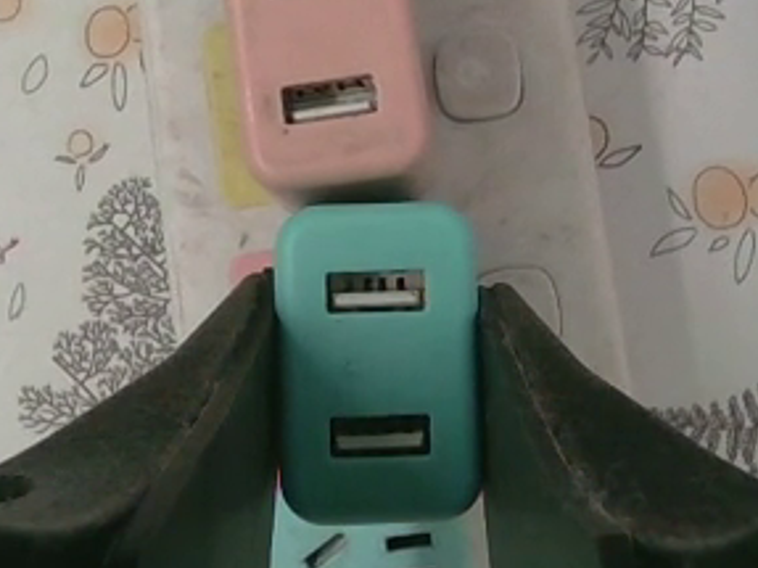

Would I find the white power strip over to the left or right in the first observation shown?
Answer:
Right.
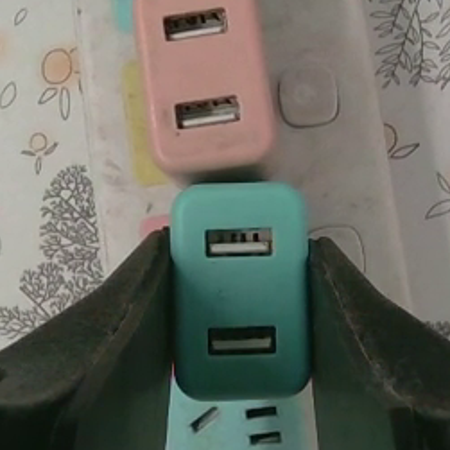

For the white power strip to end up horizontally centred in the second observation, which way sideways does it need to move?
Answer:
Left.
